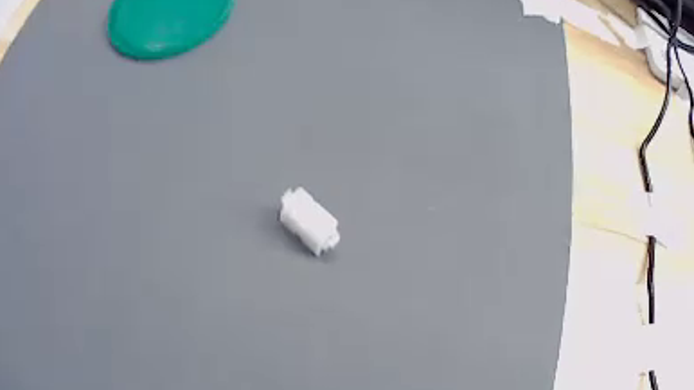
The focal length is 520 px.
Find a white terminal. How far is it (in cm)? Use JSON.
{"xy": [311, 223], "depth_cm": 21.4}
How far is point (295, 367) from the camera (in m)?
0.21
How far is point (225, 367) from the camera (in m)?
0.20
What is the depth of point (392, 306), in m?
0.23
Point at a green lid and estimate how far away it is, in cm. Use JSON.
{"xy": [169, 9], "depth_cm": 25.9}
